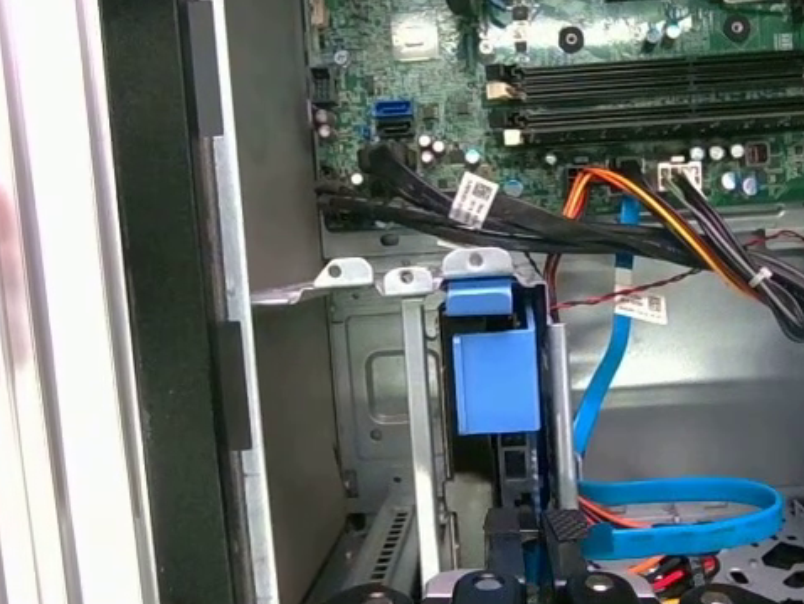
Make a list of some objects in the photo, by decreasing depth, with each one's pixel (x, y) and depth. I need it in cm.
blue plastic latch: [497, 391]; 17.1 cm
blue plastic latch: [493, 296]; 16.5 cm
blue flat cable: [606, 542]; 16.1 cm

